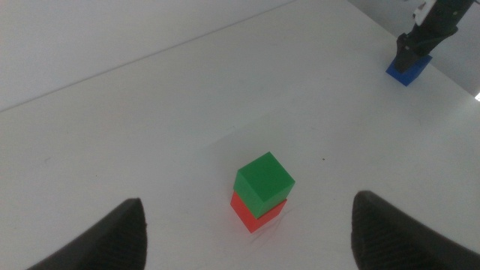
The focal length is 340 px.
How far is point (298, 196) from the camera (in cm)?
52.7
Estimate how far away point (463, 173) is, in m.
0.568
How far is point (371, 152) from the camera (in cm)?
58.6
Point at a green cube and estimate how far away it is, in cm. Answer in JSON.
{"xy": [264, 181], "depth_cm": 39.9}
